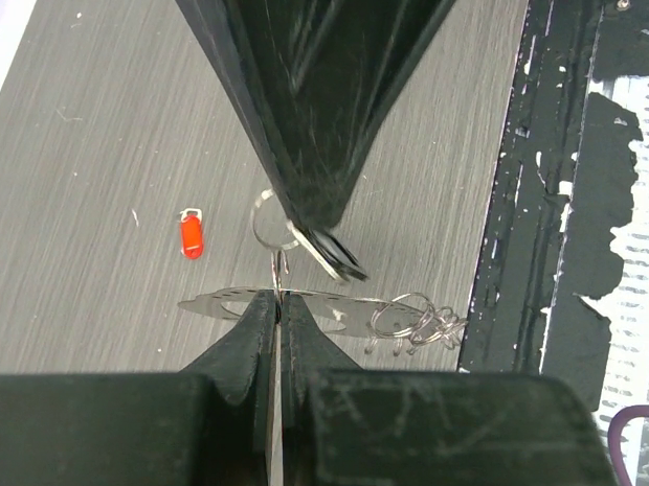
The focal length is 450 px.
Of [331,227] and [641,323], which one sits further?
[641,323]

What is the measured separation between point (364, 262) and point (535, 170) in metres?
0.168

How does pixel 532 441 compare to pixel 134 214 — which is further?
pixel 134 214

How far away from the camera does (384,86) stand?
10.4cm

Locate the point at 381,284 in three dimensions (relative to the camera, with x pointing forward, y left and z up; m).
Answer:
(0.420, -0.051, -0.038)

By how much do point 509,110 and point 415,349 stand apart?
0.235 meters

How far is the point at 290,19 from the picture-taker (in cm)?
8.6

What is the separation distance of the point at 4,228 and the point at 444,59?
0.583 meters

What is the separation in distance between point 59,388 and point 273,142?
7.3cm

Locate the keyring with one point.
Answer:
(255, 224)

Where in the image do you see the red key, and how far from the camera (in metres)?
(192, 235), 0.482 metres

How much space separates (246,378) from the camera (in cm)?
7.5

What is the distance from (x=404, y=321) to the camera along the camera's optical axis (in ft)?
1.335

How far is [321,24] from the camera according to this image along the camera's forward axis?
3.54 inches

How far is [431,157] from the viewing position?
1.439 feet

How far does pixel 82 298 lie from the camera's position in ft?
1.660

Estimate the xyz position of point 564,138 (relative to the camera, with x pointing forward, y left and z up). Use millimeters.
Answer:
(411, -207, 91)

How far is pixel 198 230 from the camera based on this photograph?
1.585ft

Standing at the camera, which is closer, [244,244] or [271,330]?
[271,330]
